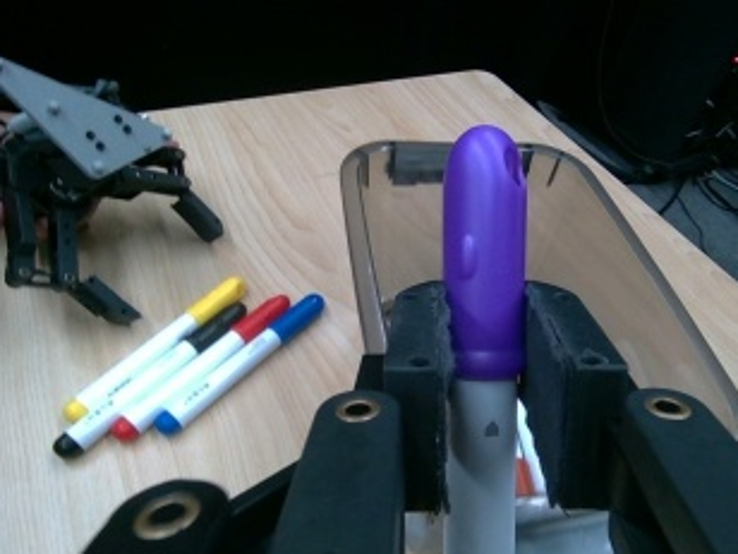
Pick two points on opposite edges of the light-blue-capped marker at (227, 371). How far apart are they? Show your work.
Real size ~ 13.2 cm
Opposite edges: (158, 429), (319, 297)
Apparent size = sqrt((319 - 158)**2 + (429 - 297)**2) = 208 px
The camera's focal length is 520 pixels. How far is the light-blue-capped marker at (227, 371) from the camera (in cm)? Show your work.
Distance from the camera = focal length * real size / apparent size = 520 * 13.2 / 208 = 33.0 cm
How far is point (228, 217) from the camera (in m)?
0.440
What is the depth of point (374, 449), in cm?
6.3
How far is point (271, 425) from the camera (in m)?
0.325
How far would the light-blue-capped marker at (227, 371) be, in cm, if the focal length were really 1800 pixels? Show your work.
Distance from the camera = focal length * real size / apparent size = 1800 * 13.2 / 208 = 114.2 cm
